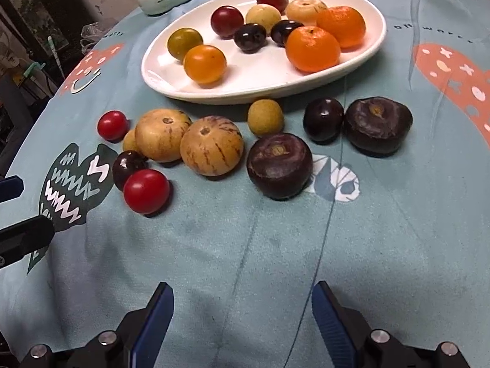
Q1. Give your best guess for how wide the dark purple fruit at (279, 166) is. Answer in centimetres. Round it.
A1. About 4 cm.

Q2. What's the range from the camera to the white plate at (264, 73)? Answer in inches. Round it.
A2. The white plate at (264, 73) sits about 8 in away.

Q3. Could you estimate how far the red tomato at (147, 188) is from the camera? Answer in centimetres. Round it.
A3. 16 cm.

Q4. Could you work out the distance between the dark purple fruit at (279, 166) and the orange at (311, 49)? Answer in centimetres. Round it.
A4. Roughly 10 cm.

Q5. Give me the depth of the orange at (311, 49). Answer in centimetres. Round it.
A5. Roughly 16 cm from the viewpoint.

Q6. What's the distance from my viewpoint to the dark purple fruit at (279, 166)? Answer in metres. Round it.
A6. That's 0.14 m.

